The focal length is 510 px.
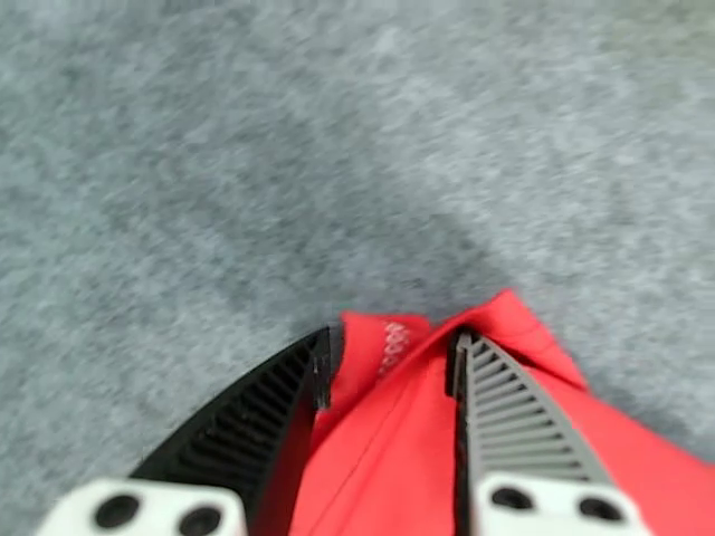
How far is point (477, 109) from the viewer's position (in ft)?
0.43

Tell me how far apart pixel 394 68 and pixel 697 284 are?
10.4 cm

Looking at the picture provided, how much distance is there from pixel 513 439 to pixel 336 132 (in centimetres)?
8.4

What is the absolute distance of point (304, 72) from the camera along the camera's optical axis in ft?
0.42

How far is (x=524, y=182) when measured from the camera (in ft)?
0.45

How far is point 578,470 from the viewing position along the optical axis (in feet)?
0.26

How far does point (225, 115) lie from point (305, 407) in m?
0.08

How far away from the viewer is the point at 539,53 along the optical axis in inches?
5.19

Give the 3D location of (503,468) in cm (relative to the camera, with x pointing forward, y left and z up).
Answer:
(8.1, -2.5, -3.3)

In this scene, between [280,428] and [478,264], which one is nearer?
[280,428]

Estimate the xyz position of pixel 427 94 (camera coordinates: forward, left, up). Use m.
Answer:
(0.131, -0.020, 0.043)

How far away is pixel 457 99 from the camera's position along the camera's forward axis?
0.432 ft

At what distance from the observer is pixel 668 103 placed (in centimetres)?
13.5

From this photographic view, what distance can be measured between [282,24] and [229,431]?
0.322 feet

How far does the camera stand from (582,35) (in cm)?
13.2

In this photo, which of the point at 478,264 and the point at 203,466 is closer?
the point at 203,466

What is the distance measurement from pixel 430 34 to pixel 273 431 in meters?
0.10

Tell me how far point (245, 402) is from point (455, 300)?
0.07m

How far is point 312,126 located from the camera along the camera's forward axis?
0.430 ft

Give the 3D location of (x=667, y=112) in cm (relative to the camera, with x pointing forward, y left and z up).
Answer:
(13.5, -8.5, 4.0)
